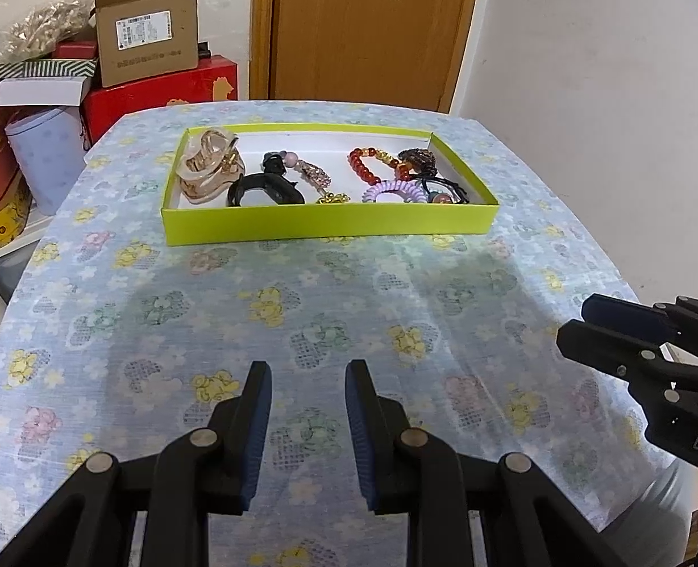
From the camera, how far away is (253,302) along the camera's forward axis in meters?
0.21

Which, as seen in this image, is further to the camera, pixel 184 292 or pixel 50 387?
pixel 184 292

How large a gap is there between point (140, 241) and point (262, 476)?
195 mm

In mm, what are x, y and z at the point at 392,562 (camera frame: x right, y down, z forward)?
(25, 128, 123)

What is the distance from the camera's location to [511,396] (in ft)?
0.65

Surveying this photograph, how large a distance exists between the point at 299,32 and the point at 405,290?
38.76 inches

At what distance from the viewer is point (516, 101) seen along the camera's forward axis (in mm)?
1185

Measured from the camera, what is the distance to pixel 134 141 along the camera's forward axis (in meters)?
0.34

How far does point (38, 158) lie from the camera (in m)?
0.49

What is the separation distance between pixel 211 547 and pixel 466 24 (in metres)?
1.65

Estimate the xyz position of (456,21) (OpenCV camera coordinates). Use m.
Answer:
(0.476, -1.051, 1.078)

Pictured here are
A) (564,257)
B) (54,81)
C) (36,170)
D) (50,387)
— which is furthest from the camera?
(36,170)

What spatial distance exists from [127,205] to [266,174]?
0.13 m

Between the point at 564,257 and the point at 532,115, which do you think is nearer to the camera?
the point at 564,257

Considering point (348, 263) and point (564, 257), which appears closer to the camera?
point (348, 263)

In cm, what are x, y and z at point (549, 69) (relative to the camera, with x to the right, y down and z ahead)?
(79.9, -80.3, 99.2)

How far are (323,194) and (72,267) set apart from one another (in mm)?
221

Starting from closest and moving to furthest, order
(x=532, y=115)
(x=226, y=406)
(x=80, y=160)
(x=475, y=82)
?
(x=226, y=406) → (x=80, y=160) → (x=532, y=115) → (x=475, y=82)

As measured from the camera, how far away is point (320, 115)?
44.9 centimetres

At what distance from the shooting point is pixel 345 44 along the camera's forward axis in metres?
0.95

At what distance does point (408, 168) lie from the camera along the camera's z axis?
0.36m

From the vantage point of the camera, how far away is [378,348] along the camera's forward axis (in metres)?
0.21

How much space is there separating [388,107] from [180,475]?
1.862 ft
